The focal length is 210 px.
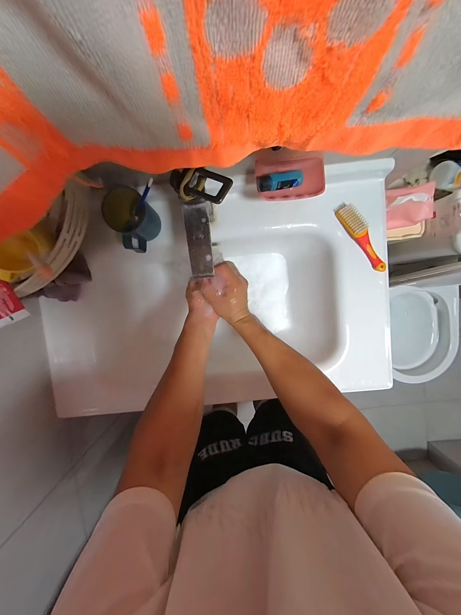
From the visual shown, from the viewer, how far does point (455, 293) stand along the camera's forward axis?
0.901 meters

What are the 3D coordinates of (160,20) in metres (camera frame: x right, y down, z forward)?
(-0.028, -0.116, 0.086)

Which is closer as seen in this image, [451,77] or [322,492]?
[451,77]

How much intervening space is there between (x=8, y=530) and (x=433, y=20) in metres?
0.798

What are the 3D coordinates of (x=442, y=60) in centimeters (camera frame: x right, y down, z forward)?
(11.1, -12.9, 11.2)

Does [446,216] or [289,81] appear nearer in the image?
[289,81]

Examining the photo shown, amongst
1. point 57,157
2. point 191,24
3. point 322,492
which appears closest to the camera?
point 191,24

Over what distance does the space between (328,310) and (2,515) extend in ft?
2.512

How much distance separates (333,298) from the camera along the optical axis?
51.7cm

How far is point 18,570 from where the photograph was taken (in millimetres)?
407

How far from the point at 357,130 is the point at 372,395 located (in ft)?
6.098

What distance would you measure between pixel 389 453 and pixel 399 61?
366mm

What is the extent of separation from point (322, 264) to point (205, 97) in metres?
0.480

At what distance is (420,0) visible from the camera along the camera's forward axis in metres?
0.091

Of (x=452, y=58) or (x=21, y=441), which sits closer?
(x=452, y=58)

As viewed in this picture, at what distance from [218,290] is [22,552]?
0.642 metres

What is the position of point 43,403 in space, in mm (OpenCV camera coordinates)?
(-421, 215, 481)

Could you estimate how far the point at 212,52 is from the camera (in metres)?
0.100

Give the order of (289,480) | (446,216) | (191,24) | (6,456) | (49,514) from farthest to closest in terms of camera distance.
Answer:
(446,216) → (49,514) → (6,456) → (289,480) → (191,24)

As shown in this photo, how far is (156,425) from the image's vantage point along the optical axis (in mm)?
318

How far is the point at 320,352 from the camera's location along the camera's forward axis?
0.542 m

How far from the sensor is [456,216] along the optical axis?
0.536 m

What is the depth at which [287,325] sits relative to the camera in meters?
0.621
